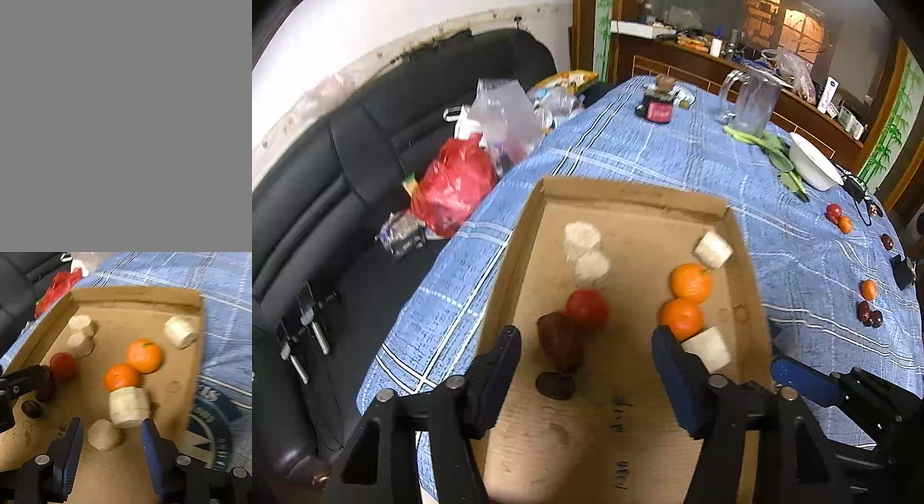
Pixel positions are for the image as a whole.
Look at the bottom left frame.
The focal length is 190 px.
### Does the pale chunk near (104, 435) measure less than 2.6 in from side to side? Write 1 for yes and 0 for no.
1

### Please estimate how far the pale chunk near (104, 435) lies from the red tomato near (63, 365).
3.6 in

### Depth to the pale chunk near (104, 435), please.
6.2 in

